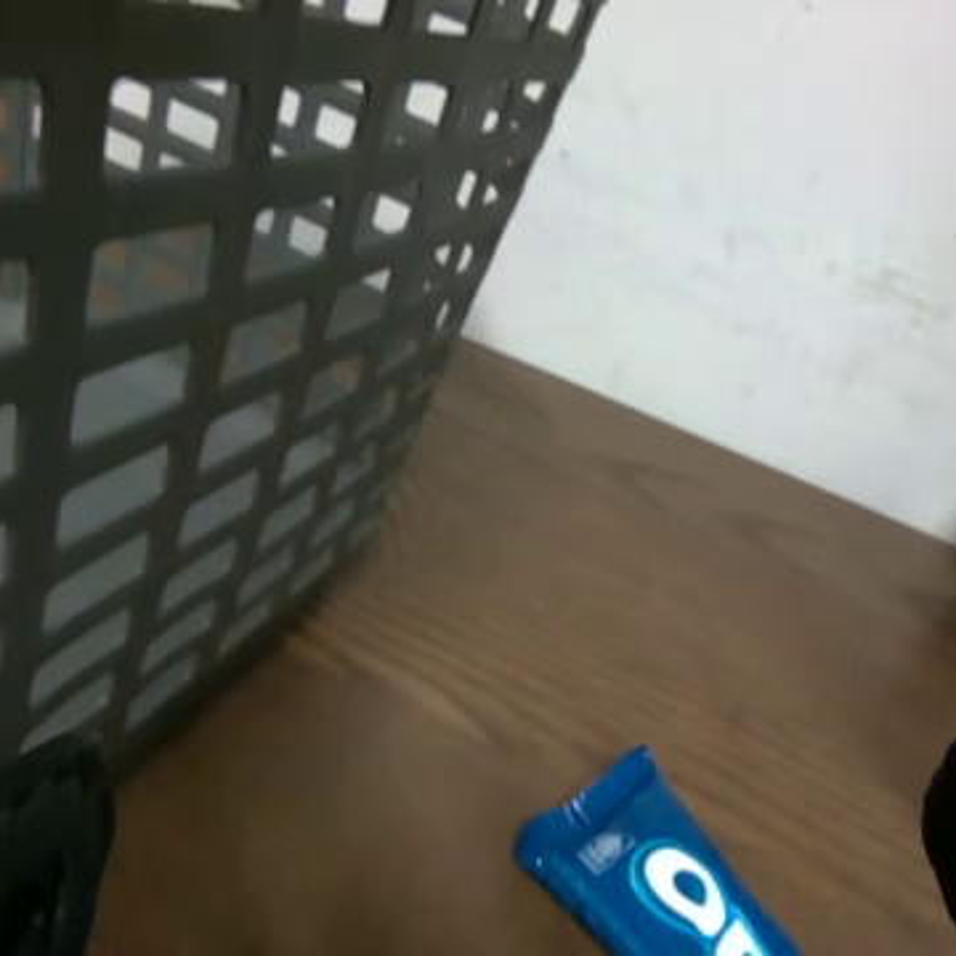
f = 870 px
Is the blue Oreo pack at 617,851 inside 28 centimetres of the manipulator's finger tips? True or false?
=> true
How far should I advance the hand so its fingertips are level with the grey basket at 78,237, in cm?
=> About 5 centimetres.
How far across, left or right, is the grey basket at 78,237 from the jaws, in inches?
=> For the grey basket at 78,237: 2 inches left.
